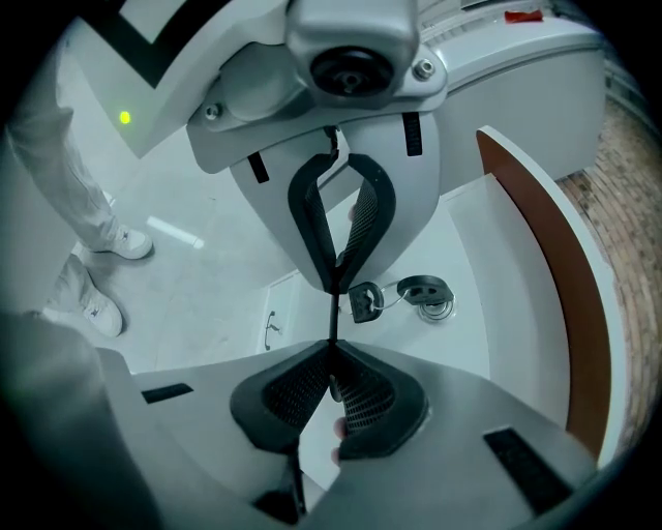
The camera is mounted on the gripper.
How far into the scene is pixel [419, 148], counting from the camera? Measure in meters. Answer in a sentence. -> The distance between the lens and pixel [419, 148] is 0.066 meters.
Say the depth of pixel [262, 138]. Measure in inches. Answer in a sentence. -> The z-distance from the camera to pixel [262, 138] is 2.6 inches.
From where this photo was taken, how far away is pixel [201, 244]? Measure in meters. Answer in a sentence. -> From where the picture was taken, pixel [201, 244] is about 0.490 meters away.
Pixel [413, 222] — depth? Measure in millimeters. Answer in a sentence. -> Measured from the camera, pixel [413, 222] is 94 millimeters away.
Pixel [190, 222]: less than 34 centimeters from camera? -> No.
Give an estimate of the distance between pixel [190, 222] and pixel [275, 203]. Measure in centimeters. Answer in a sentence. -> The Euclidean distance from pixel [190, 222] to pixel [275, 203] measures 64.7 centimeters.
